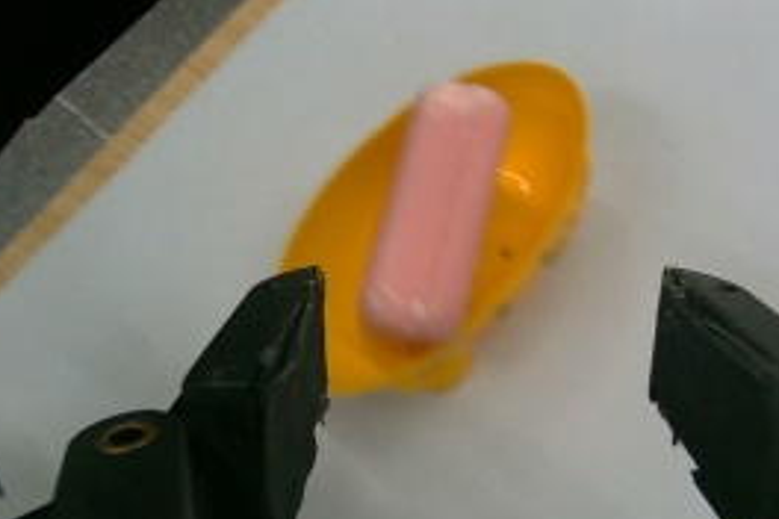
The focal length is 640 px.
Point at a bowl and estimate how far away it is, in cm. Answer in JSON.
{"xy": [550, 148], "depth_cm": 22.8}
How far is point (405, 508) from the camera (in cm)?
22.6
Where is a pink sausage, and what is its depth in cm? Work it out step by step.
Location: (435, 204)
Endpoints: (403, 339), (469, 88)
Apparent size = √((469 − 403)² + (339 − 88)²) = 260 px
Physical size ≈ 8.1 cm
Distance from the camera = focal length × physical size ÷ apparent size = 640 × 8.1 ÷ 260 = 19.9 cm
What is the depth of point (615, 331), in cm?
23.1
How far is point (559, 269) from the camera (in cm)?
24.4
